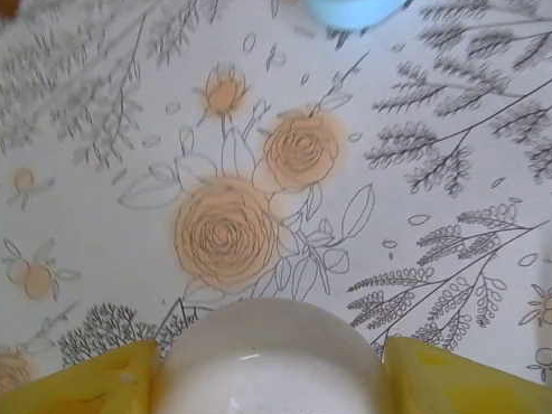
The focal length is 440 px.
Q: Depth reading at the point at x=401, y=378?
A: About 3.0 inches.
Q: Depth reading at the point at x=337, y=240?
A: About 6.1 inches.
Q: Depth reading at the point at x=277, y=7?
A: About 6.8 inches.
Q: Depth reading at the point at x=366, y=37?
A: About 6.5 inches.
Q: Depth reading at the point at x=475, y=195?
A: About 5.9 inches.
